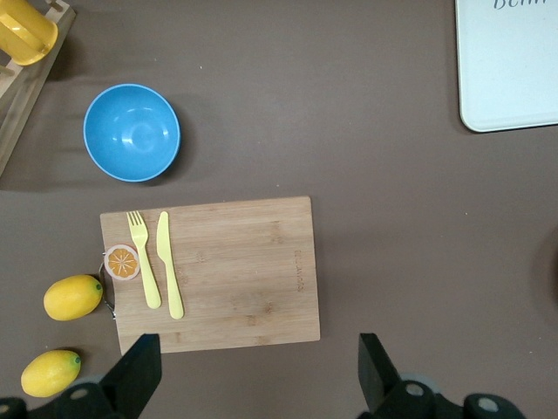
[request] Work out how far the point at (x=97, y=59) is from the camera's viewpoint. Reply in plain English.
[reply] The point at (x=97, y=59) is at a depth of 50.9 cm.
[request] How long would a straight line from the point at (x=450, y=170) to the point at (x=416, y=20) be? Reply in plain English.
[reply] The point at (x=450, y=170) and the point at (x=416, y=20) sit about 23.4 cm from each other.
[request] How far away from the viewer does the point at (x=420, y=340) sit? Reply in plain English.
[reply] The point at (x=420, y=340) sits 56.8 cm from the camera.
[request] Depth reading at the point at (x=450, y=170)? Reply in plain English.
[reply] As far as I can tell, the point at (x=450, y=170) is 53.4 cm from the camera.
